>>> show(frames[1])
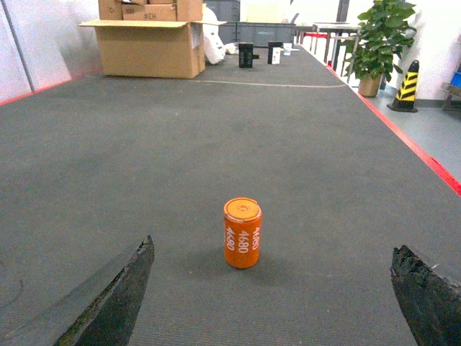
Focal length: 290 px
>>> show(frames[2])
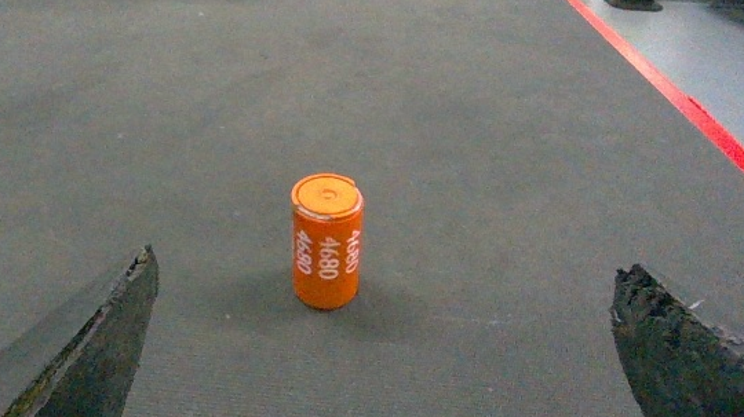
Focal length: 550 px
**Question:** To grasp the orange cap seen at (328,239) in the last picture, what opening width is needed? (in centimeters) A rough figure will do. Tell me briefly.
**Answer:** About 4 centimeters across.

